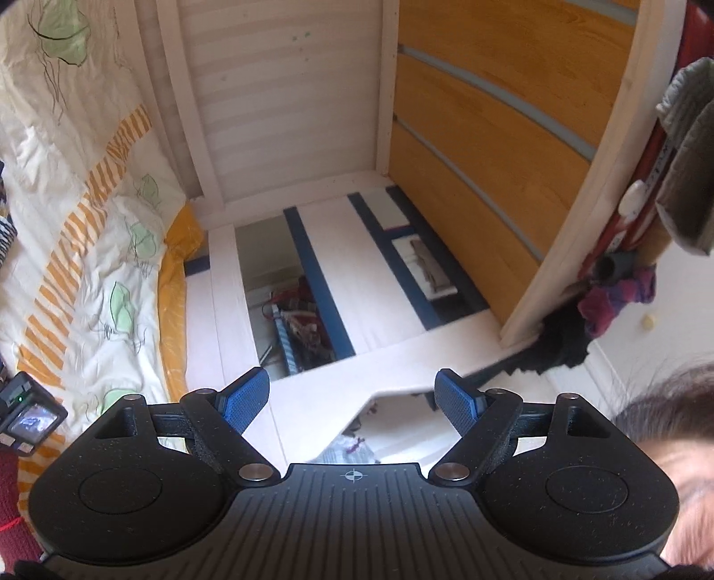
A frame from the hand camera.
Estimate the distance from the camera to the spot at (x=247, y=213).
1: 27.1 in 2: 50.7 in
Answer: 2: 50.7 in
is the spot at (x=577, y=232) closer than 40 in to the camera
1: Yes 2: No
Answer: 1: Yes
depth from camera for the spot at (x=121, y=139)
1: 15.2 in 2: 4.6 in 3: 8.4 in 4: 27.6 in
Answer: 4: 27.6 in
closer one? the spot at (x=370, y=293) / the spot at (x=292, y=406)
1: the spot at (x=370, y=293) 2: the spot at (x=292, y=406)
Answer: 2: the spot at (x=292, y=406)
How far off is the spot at (x=455, y=113) from whoever took this picture?
1: 33.6 in 2: 67.9 in 3: 8.2 in 4: 16.6 in
Answer: 1: 33.6 in
What depth would a depth sensor at the camera report for the spot at (x=393, y=246)?
1: 47.2 in 2: 32.7 in
Answer: 1: 47.2 in
If you measured straight from the spot at (x=292, y=406) to the spot at (x=247, y=213) with a ruler, what would you get?
1: 15.6 in 2: 7.4 in 3: 32.9 in
Answer: 3: 32.9 in
